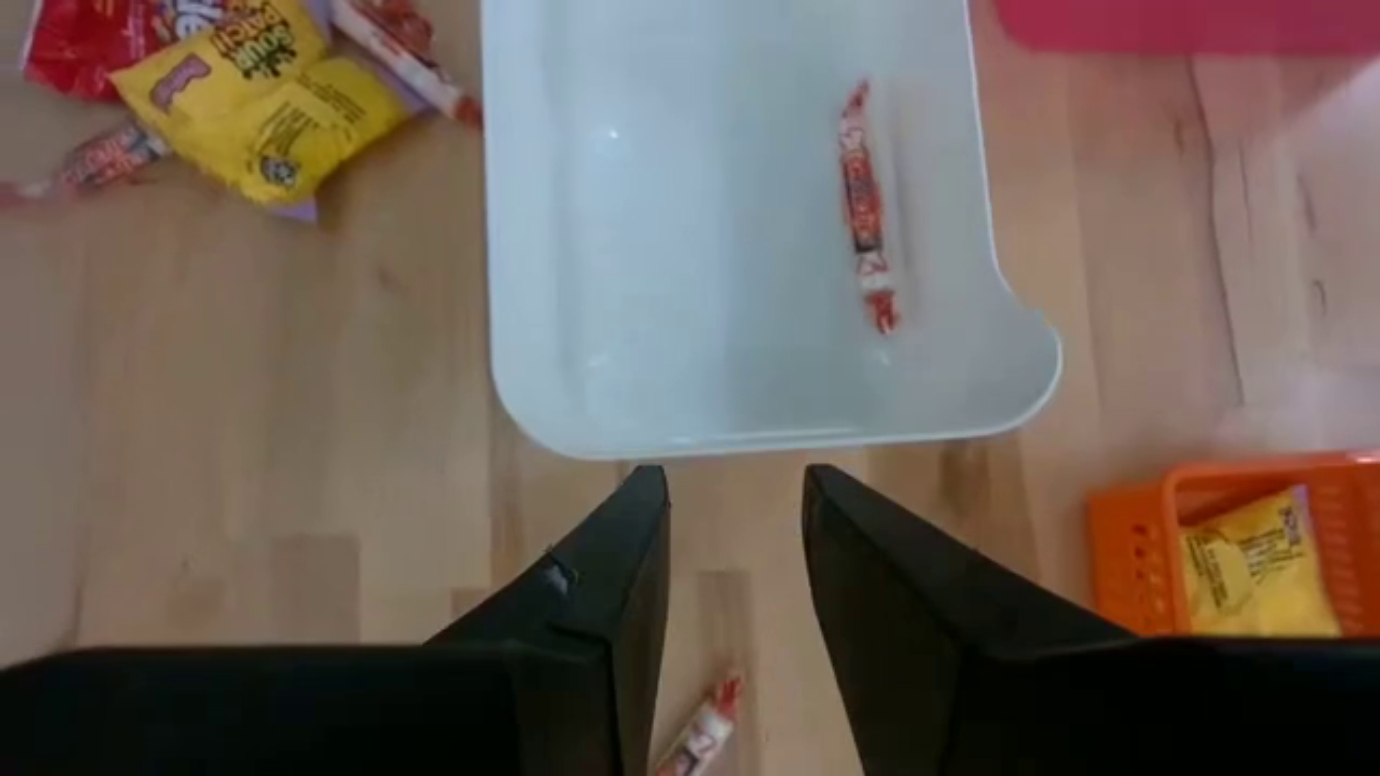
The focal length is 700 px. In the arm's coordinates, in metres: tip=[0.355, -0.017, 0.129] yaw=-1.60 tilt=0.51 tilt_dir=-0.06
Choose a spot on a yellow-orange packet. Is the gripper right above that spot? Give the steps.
Yellow-orange packet: pixel (1247, 555)
Spot straight below the gripper: (709, 498)
Offset right in the image ~ 0.181 m
Offset up in the image ~ -0.018 m
Image right, in the arm's axes = (cos(yaw), sin(yaw)) = (cos(-1.60), sin(-1.60)) = (-0.029, -1.000)
Image up, in the arm's axes = (-sin(yaw), cos(yaw)) = (1.000, -0.029)
Move = offset right * image right + offset up * image up = 0.181 * (-0.029, -1.000) + (-0.018) * (1.000, -0.029) = (-0.023, -0.180) m
New position = tip + move = (0.355, -0.017) + (-0.023, -0.180) = (0.332, -0.197) m
Length of the move = sqrt((-0.023)**2 + (-0.180)**2) = 0.181 m
Lined up (within 0.02 m)? 0.181 >= 0.02, so no
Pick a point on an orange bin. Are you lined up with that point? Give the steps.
Orange bin: pixel (1122, 537)
Spot straight below the gripper: (709, 498)
Offset right in the image ~ 0.132 m
Offset up in the image ~ -0.012 m
Image right, in the arm's axes = (cos(yaw), sin(yaw)) = (cos(-1.60), sin(-1.60)) = (-0.029, -1.000)
Image up, in the arm's axes = (-sin(yaw), cos(yaw)) = (1.000, -0.029)
Move = offset right * image right + offset up * image up = 0.132 * (-0.029, -1.000) + (-0.012) * (1.000, -0.029) = (-0.016, -0.132) m
New position = tip + move = (0.355, -0.017) + (-0.016, -0.132) = (0.339, -0.149) m
Length of the move = sqrt((-0.016)**2 + (-0.132)**2) = 0.133 m
Lined up (within 0.02 m)? 0.133 >= 0.02, so no
